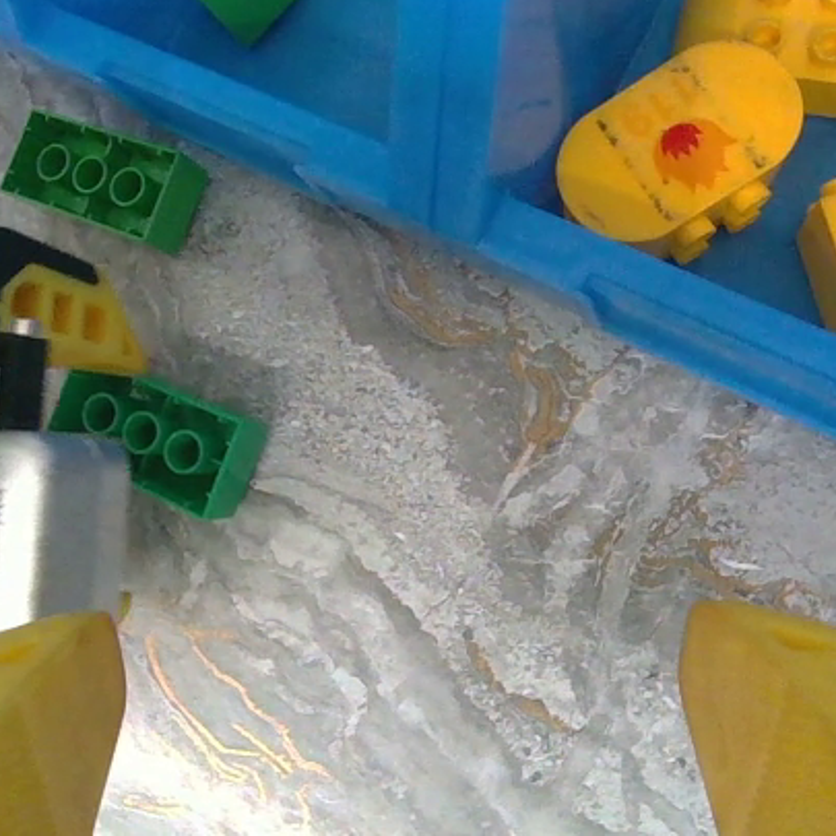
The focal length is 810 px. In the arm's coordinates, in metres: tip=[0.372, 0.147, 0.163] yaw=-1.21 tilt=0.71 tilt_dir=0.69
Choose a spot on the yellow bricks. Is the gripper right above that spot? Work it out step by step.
Yellow bricks: at (804, 21)
Spot straight below the gripper: (534, 571)
Gap right in the image ~ 0.082 m
Gap up in the image ~ 0.141 m
Image right, in the arm's axes = (cos(yaw), sin(yaw)) = (cos(-1.21), sin(-1.21)) = (0.353, -0.936)
Image up, in the arm's axes = (-sin(yaw), cos(yaw)) = (0.936, 0.353)
Move = gap right * image right + gap up * image up = 0.082 * (0.353, -0.936) + 0.141 * (0.936, 0.353) = (0.161, -0.027) m
New position = tip + move = (0.372, 0.147) + (0.161, -0.027) = (0.533, 0.120) m
Distance to move = sqrt(0.161**2 + (-0.027)**2) = 0.163 m
Lined up (within 0.02 m)? 0.163 >= 0.02, so no
